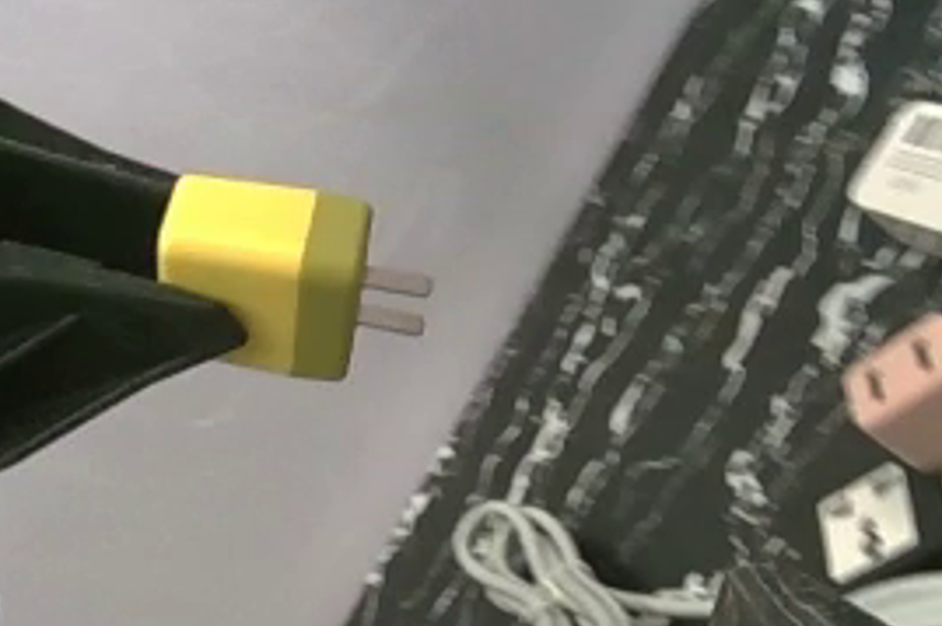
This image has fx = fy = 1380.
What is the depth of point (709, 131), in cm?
73.0
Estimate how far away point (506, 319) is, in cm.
81.7
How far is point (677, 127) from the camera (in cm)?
75.6
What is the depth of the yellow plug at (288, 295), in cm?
31.1
